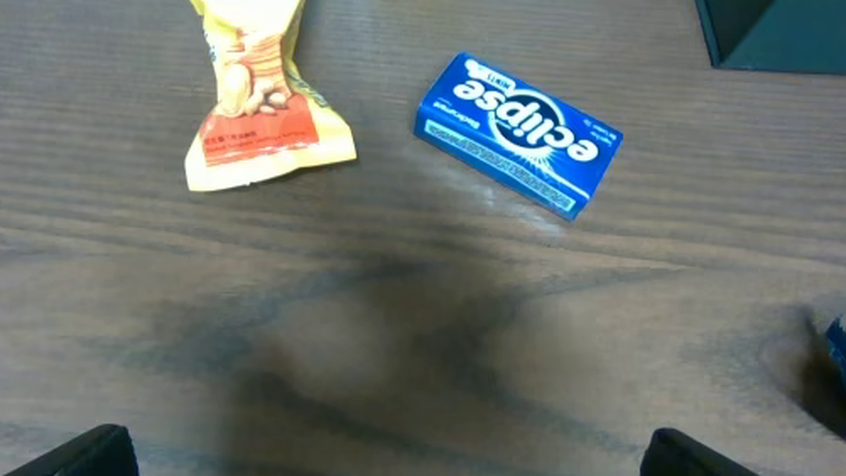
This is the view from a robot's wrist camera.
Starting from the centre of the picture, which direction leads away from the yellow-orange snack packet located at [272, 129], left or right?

Right

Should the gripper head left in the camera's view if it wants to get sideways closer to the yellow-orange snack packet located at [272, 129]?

Yes

